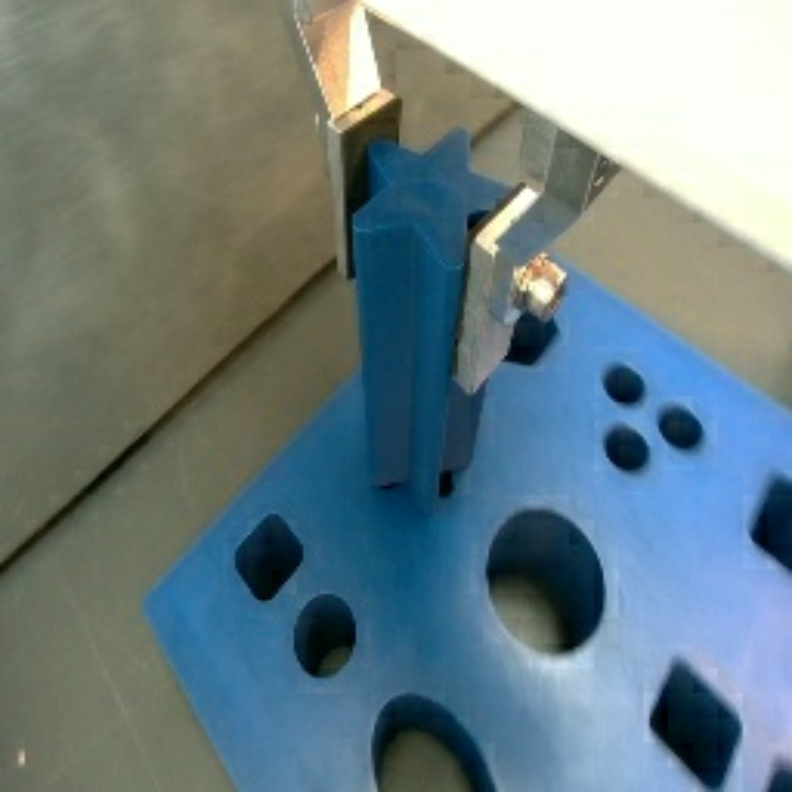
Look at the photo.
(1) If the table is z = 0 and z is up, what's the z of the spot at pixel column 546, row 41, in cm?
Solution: The spot at pixel column 546, row 41 is 18.9 cm above the table.
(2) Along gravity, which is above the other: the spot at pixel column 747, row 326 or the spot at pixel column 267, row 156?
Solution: Of the spot at pixel column 747, row 326 and the spot at pixel column 267, row 156, the spot at pixel column 267, row 156 is higher.
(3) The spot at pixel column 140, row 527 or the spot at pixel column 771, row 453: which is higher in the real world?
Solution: Of the spot at pixel column 140, row 527 and the spot at pixel column 771, row 453, the spot at pixel column 771, row 453 is higher.
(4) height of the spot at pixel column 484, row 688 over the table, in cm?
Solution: Relative to the table, the height of the spot at pixel column 484, row 688 is 4.9 cm.
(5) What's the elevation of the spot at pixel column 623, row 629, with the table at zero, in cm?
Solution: The spot at pixel column 623, row 629 is 4.9 cm above the table.
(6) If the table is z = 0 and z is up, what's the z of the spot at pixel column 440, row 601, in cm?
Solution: Relative to the table, the height of the spot at pixel column 440, row 601 is 4.9 cm.
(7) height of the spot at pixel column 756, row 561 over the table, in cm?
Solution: Measured up from the table, the spot at pixel column 756, row 561 is at 4.9 cm.
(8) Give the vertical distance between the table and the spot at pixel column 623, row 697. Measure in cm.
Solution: The spot at pixel column 623, row 697 is 4.9 cm above the table.
